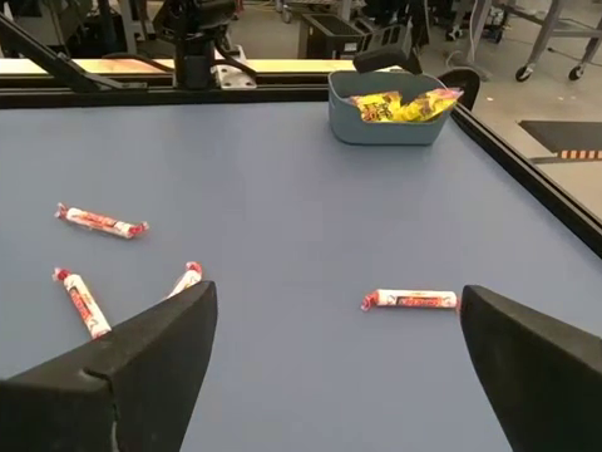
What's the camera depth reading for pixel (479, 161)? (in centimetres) 50.9 cm.
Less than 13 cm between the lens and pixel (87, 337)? No.
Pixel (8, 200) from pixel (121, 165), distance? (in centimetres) 10.7 cm.
